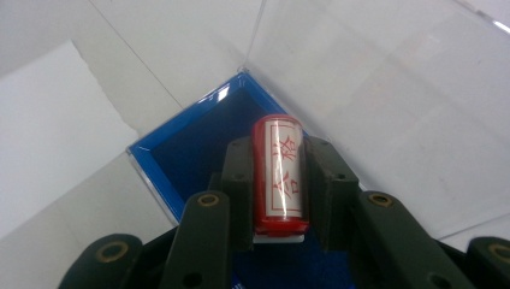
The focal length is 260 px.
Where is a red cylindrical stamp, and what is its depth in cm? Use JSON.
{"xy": [277, 133], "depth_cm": 9.4}
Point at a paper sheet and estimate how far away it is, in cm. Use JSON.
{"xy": [66, 134], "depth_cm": 16.6}
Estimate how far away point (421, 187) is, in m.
0.151
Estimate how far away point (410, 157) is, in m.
0.158
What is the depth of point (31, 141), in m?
0.164
